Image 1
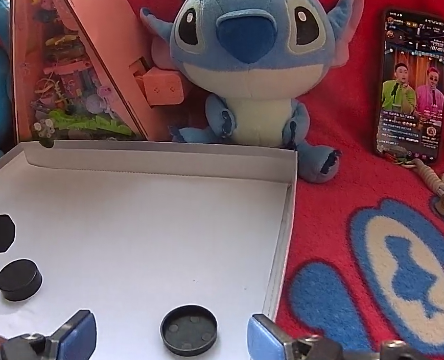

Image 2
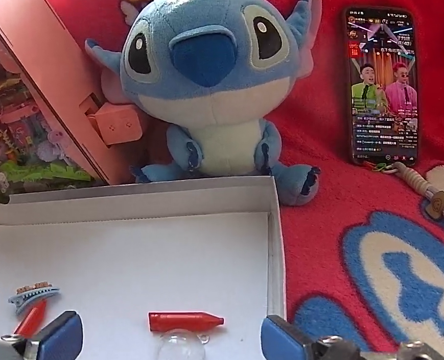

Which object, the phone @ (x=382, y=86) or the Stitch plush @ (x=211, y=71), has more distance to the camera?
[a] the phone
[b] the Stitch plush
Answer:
a
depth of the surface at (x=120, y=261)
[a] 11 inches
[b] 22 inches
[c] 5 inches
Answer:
a
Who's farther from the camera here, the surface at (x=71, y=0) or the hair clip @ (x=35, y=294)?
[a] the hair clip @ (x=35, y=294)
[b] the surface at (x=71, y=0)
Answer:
b
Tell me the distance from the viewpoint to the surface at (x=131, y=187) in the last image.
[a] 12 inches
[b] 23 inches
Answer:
a
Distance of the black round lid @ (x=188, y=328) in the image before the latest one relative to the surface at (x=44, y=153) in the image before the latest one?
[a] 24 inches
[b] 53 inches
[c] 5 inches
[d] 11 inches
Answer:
d
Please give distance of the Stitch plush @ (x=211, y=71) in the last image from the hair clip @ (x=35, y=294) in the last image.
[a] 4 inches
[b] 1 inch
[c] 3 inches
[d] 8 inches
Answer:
d
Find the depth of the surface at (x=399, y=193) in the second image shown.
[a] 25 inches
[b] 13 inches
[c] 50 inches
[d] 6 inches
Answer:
b
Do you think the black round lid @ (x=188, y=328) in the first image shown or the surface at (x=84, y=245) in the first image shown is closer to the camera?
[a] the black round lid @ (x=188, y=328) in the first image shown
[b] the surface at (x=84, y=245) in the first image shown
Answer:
a
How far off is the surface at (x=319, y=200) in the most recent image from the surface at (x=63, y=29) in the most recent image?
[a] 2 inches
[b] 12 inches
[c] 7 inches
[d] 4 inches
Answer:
b
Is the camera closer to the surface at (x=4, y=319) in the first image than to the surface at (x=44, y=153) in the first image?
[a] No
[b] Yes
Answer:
b
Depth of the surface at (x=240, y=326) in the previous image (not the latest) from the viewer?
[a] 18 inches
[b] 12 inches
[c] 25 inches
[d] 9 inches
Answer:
d
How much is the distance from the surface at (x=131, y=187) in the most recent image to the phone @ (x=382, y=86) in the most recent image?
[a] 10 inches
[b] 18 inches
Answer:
a
